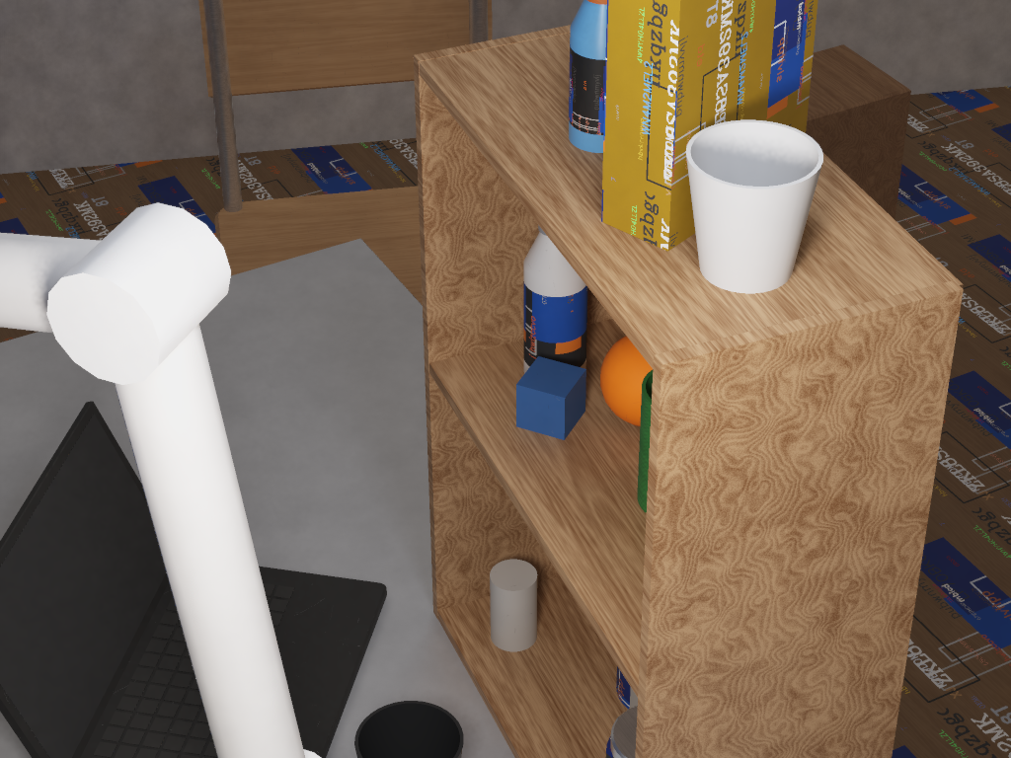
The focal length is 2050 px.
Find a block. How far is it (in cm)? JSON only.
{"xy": [551, 398], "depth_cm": 166.5}
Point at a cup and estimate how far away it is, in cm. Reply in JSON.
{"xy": [746, 217], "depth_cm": 129.2}
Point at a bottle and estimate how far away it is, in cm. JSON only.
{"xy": [553, 307], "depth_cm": 169.2}
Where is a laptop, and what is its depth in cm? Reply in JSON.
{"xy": [123, 628], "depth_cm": 189.3}
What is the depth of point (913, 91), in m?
4.330
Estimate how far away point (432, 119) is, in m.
1.635
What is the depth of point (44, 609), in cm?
178.7
